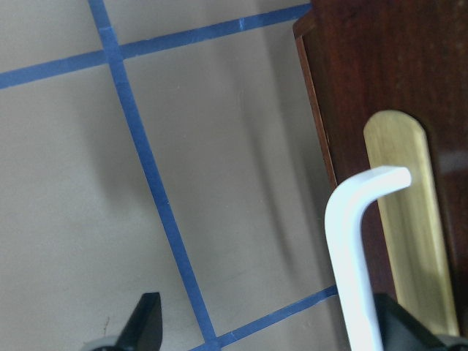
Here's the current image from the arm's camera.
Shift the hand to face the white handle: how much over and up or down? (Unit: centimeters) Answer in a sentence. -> That's 3.1 centimeters right and 5.0 centimeters up.
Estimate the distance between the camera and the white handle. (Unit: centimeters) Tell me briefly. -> Close to 13.1 centimeters.
